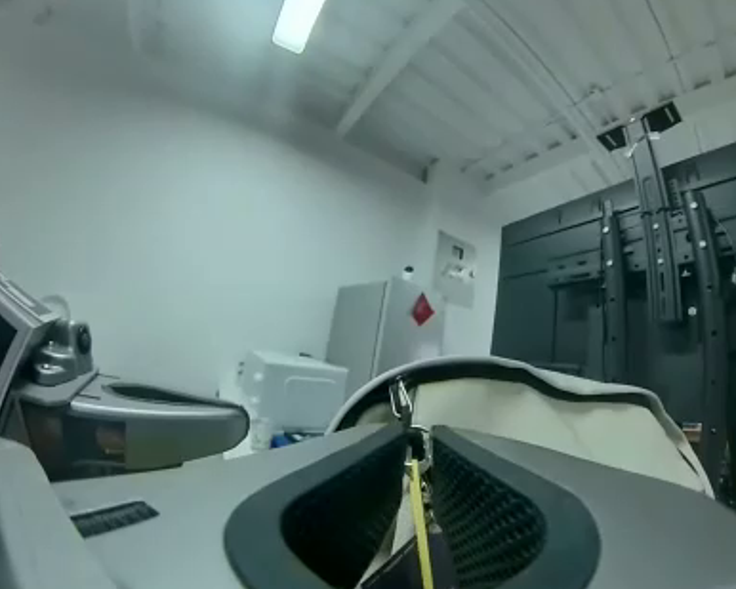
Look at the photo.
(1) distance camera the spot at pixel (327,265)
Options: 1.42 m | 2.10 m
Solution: 2.10 m
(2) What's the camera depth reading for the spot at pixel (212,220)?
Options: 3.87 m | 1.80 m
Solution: 1.80 m
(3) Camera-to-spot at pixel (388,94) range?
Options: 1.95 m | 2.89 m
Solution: 1.95 m
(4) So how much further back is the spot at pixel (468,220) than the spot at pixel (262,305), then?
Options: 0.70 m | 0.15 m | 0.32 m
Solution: 0.70 m
